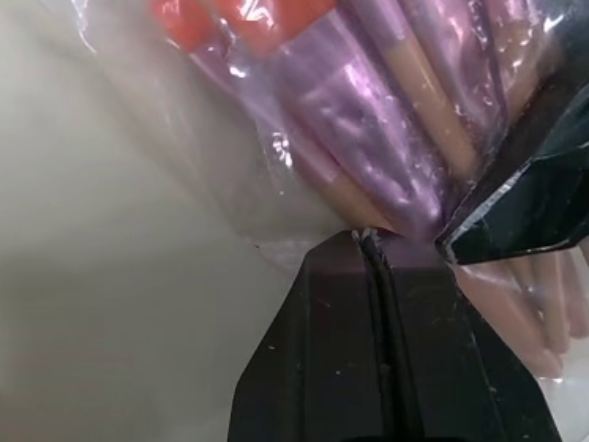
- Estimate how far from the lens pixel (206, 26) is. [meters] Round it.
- 0.09 m
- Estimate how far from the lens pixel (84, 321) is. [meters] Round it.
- 0.08 m
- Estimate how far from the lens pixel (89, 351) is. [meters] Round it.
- 0.08 m
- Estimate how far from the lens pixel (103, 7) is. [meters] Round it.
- 0.08 m
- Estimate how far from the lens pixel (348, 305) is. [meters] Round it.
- 0.07 m
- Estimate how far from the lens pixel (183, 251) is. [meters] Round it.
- 0.09 m
